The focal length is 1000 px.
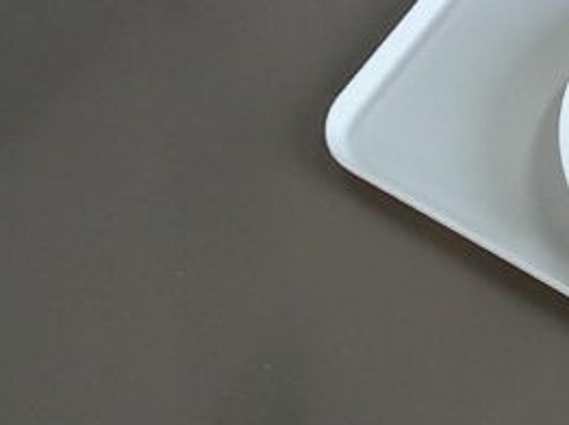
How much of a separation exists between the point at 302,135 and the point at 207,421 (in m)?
0.164

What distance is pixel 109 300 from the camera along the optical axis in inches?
21.95

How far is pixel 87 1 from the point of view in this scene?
68.0cm

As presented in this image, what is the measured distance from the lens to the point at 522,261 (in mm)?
468

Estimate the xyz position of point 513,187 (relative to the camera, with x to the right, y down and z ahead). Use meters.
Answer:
(0.115, -0.012, 0.498)

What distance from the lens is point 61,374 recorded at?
54.7 centimetres

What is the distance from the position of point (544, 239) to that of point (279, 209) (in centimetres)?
14.6

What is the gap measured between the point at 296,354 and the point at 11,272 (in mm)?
185

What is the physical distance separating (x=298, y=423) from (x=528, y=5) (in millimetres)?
261

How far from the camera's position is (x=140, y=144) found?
1.981 ft

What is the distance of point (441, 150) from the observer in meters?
0.524

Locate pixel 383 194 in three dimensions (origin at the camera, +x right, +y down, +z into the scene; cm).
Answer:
(5.2, -1.0, 52.6)

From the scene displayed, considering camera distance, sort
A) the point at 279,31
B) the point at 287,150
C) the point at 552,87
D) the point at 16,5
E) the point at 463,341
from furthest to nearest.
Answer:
the point at 16,5 > the point at 279,31 > the point at 287,150 > the point at 552,87 > the point at 463,341

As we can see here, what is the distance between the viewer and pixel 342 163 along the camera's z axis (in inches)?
20.97

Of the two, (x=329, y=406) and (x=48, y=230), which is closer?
(x=329, y=406)

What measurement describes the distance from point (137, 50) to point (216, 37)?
2.05 inches

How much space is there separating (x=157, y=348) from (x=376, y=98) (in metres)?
0.177

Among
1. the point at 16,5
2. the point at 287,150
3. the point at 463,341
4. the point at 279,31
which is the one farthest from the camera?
the point at 16,5

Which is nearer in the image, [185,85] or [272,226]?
[272,226]

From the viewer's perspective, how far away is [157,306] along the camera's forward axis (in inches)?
21.45

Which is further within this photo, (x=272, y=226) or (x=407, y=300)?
(x=272, y=226)

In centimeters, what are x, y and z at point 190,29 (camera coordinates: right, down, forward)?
(-5.8, -11.4, 63.5)

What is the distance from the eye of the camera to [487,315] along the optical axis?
47.3 cm
